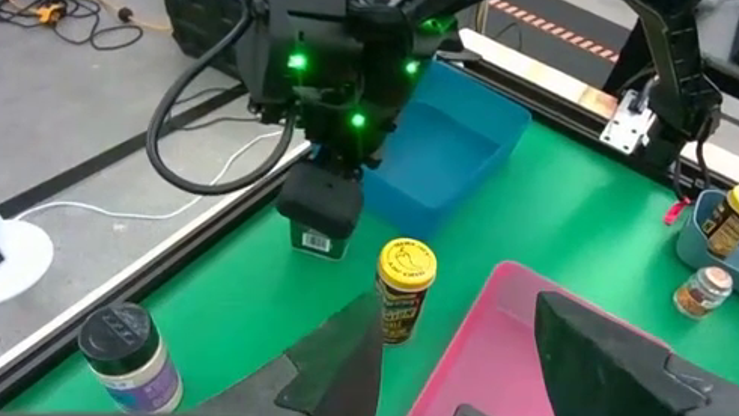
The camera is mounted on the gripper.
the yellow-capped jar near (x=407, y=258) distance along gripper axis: 11.1 in
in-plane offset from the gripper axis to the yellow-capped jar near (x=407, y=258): left: 0.8 in and down: 4.3 in
